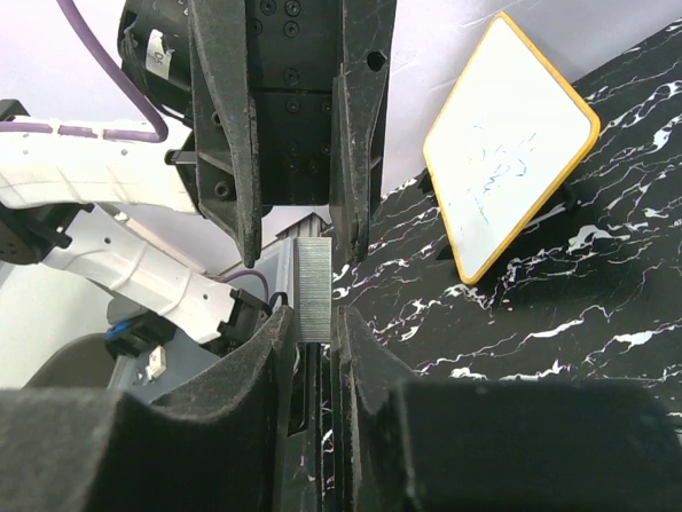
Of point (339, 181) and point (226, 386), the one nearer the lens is point (226, 386).
